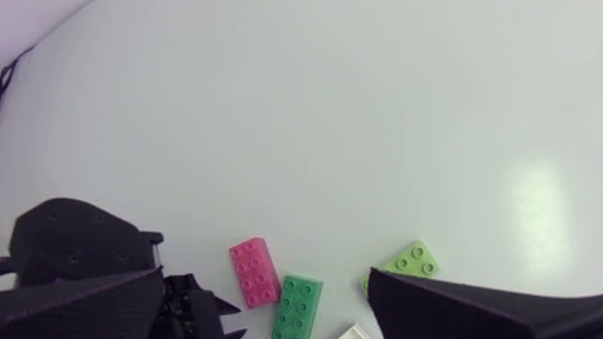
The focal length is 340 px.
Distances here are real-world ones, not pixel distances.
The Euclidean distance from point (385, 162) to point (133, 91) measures 36.5 cm.
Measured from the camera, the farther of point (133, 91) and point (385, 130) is point (133, 91).
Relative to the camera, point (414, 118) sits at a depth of 31.0 cm.
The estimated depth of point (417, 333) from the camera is 8.1 cm.
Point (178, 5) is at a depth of 46.7 cm.
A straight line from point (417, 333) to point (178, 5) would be 54.0 cm long.
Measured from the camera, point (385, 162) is 30.9 cm away.
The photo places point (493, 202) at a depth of 26.8 cm.
